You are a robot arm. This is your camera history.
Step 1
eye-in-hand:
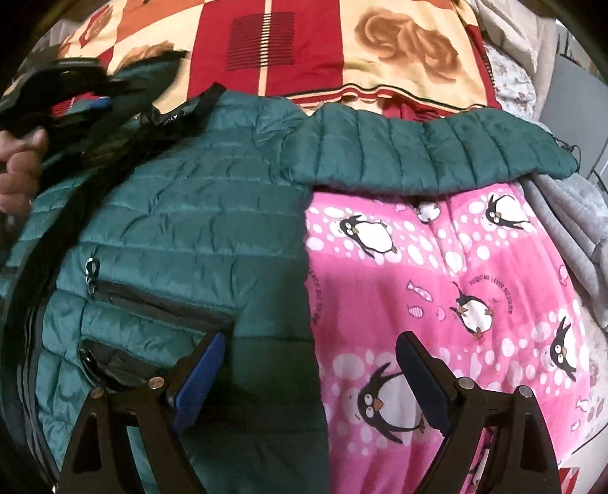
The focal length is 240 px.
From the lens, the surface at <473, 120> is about 22.8 centimeters away.
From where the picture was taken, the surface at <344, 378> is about 12.1 centimeters away.
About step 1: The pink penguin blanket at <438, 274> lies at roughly 19.1 centimeters from the camera.
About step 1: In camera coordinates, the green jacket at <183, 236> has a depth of 14.9 centimeters.
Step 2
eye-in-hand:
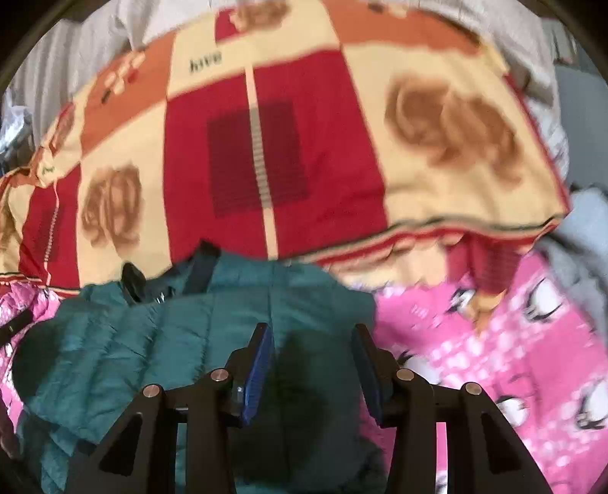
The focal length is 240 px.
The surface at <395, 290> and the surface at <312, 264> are 10.0 centimeters apart.
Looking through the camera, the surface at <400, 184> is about 24.5 centimeters away.
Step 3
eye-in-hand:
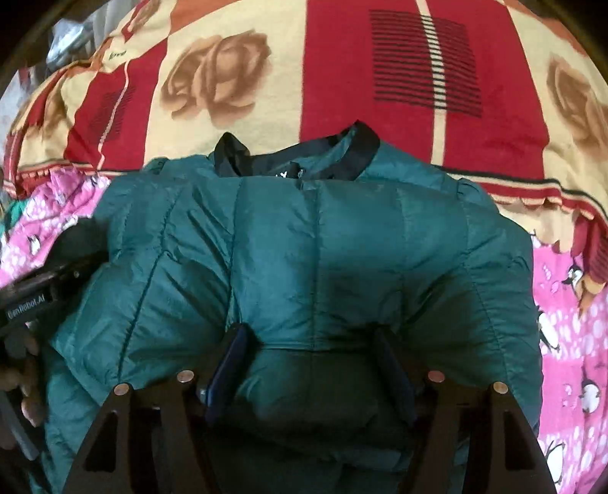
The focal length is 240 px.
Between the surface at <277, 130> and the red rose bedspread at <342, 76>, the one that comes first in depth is the red rose bedspread at <342, 76>.
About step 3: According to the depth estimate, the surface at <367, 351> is 10.5 centimeters from the camera.
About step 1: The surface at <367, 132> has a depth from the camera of 25.4 centimeters.
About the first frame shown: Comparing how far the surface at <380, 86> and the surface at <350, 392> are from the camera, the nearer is the surface at <350, 392>.
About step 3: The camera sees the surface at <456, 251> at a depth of 12.2 centimeters.
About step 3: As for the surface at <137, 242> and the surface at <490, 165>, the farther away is the surface at <490, 165>.
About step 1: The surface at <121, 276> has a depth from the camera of 12.0 centimeters.
